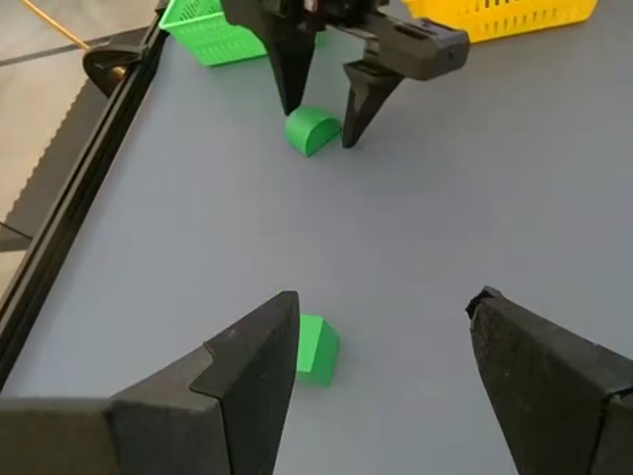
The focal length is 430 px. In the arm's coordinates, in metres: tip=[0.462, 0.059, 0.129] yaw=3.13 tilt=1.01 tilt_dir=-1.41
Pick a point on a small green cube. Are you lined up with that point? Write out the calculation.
Small green cube: pixel (315, 350)
Going straight down, the gripper lands at: (435, 431)
Gap right in the image ≈ -0.052 m
Gap up in the image ≈ 0.034 m
Image right, in the arm's axes = (cos(yaw), sin(yaw)) = (cos(3.13), sin(3.13)) = (-1.000, 0.012)
Image up, in the arm's axes = (-sin(yaw), cos(yaw)) = (-0.012, -1.000)
Move = gap right * image right + gap up * image up = -0.052 * (-1.000, 0.012) + 0.034 * (-0.012, -1.000) = (0.052, -0.035) m
Target = tip + move = (0.462, 0.059) + (0.052, -0.035) = (0.514, 0.024) m
Distance to move = sqrt(0.052^2 + (-0.035)^2) = 0.063 m
Lined up (within 0.02 m)? 0.063 >= 0.02, so no
